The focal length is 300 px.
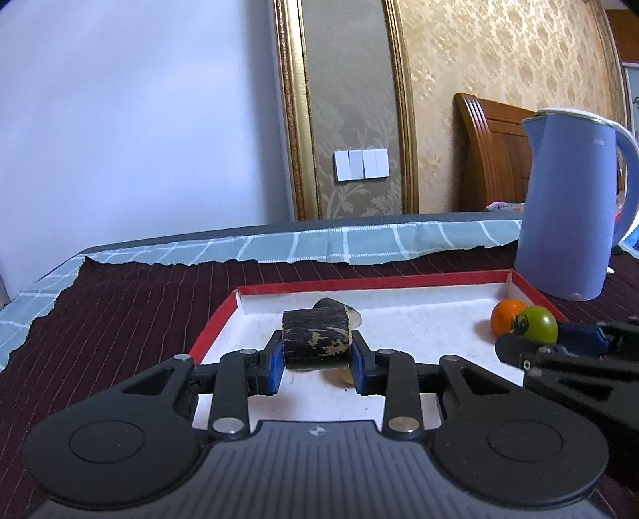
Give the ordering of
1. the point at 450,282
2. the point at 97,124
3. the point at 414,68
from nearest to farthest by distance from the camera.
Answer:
the point at 450,282 → the point at 97,124 → the point at 414,68

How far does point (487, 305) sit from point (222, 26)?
100.4 cm

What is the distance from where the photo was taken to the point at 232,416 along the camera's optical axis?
64 millimetres

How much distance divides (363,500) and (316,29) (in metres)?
0.981

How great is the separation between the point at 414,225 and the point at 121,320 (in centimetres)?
51.0

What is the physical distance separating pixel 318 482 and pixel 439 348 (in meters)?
0.229

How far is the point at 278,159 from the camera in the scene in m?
0.884

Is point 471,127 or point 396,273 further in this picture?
point 471,127

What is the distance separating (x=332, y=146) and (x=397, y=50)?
40.6 cm

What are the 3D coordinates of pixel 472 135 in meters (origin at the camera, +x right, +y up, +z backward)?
(0.555, 0.462, -0.891)

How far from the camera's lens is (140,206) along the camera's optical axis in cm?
82.8

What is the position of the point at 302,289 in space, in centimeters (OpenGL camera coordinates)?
(-1.5, -2.5, -31.4)

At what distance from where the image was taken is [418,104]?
34.95 inches

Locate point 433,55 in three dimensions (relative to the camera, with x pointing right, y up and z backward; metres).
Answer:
(0.423, 0.763, -0.831)

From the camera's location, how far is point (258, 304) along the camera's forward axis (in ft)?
1.037

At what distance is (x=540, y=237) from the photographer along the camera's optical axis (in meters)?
0.298

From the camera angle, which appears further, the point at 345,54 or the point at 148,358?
the point at 345,54

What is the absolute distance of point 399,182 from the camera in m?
0.918

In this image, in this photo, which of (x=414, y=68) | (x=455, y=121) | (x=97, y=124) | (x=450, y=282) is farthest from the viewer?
(x=455, y=121)

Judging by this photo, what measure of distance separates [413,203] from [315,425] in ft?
3.203

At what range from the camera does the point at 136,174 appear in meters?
0.790

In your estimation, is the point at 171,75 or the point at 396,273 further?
the point at 171,75

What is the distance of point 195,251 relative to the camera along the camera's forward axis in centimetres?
55.1
